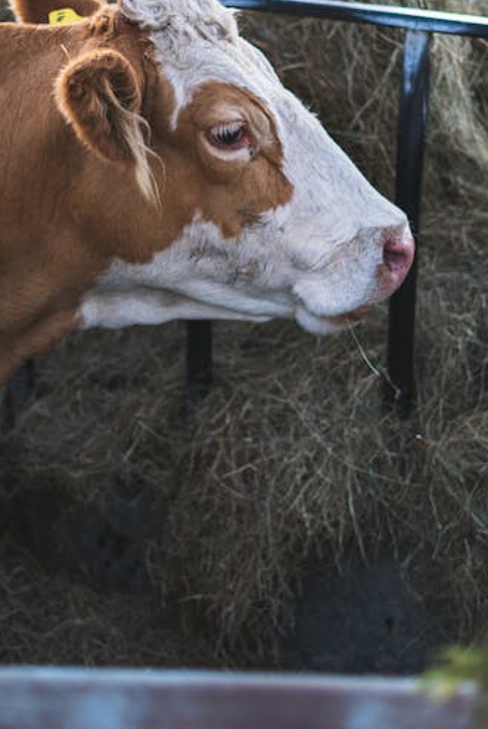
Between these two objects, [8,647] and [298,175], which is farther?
[8,647]

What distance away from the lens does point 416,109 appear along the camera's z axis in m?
3.62

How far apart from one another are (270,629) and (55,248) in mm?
1116

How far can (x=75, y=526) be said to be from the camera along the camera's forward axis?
13.6 ft

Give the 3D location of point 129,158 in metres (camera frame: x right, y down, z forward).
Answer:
(-0.20, -0.35, 2.89)

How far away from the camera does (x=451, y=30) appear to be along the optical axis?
11.4 feet

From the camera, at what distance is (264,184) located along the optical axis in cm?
303

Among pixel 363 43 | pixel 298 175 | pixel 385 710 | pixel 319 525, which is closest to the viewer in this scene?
pixel 385 710

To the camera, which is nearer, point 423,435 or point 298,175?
point 298,175

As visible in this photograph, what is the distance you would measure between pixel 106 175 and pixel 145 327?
4.54ft

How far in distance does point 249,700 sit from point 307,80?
10.6 feet

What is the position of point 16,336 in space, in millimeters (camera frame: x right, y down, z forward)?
(-440, -55, 3290)

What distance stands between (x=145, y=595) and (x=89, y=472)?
1.07ft

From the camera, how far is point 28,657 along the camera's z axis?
12.8 feet

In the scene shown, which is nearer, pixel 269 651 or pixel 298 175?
pixel 298 175

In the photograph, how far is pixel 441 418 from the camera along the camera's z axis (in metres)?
3.91

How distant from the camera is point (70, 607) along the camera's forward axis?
3.99 meters

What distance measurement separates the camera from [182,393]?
415 centimetres

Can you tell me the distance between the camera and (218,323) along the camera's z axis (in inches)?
167

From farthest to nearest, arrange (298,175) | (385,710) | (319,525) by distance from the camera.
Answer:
(319,525), (298,175), (385,710)

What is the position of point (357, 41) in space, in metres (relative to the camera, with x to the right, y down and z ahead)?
(0.30, -0.86, 4.47)

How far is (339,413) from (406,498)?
10.2 inches

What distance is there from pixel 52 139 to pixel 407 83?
94 cm
